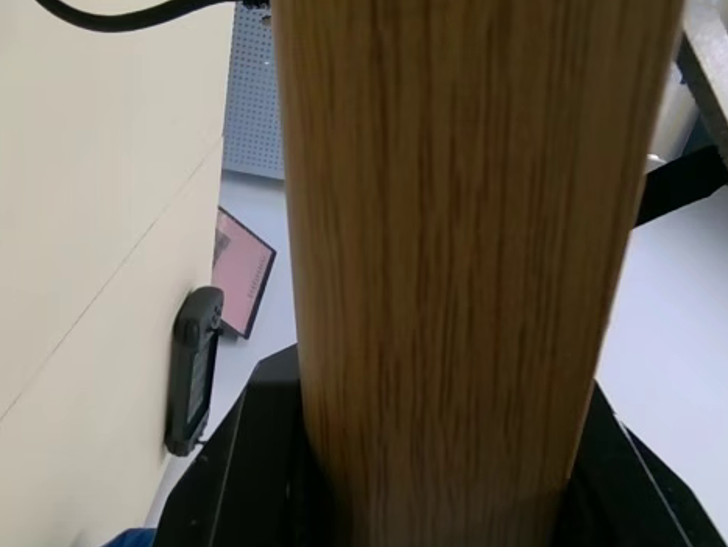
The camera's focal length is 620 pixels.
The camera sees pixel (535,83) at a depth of 2 inches.
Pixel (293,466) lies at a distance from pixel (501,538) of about 1 inch.
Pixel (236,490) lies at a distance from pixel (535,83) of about 2 inches.
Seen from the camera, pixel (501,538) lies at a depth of 3 inches.
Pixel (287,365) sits 3 inches from the camera.
